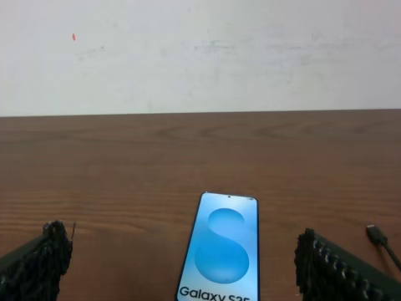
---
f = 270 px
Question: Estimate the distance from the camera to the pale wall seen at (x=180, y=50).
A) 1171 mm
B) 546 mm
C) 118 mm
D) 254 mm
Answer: B) 546 mm

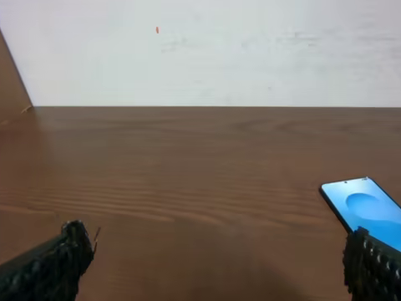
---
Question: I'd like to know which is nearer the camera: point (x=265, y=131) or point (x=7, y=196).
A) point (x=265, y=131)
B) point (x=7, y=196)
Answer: B) point (x=7, y=196)

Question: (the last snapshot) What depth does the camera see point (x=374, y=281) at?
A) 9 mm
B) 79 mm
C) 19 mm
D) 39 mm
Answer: B) 79 mm

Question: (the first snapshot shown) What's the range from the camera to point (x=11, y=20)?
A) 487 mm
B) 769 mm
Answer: A) 487 mm

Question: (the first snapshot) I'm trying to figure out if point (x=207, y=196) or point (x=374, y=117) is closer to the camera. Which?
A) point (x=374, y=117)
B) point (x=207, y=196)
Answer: B) point (x=207, y=196)

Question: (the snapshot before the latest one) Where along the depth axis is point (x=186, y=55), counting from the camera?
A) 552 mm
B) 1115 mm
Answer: A) 552 mm

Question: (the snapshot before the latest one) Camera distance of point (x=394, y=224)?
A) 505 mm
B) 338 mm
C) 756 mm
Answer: B) 338 mm

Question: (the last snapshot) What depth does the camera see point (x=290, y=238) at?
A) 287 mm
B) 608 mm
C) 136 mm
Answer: A) 287 mm

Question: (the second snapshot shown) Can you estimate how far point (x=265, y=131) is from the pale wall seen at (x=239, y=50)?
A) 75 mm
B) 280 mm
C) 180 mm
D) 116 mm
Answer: C) 180 mm

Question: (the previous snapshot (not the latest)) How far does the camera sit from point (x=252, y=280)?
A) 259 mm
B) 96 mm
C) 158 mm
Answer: A) 259 mm

